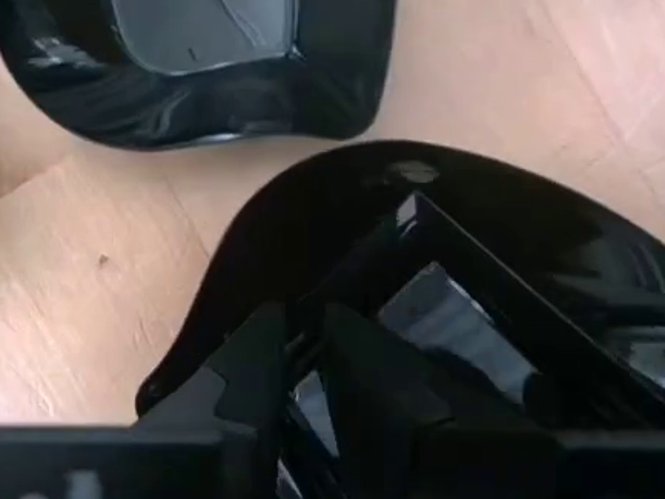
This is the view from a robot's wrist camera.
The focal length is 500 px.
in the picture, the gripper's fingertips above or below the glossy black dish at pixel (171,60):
Below.
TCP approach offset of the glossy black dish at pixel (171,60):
2.7 centimeters.
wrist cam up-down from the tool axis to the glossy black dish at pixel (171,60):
5.6 centimeters up.
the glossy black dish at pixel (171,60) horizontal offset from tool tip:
3.1 centimeters to the left.
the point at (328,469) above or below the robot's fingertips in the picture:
Below.
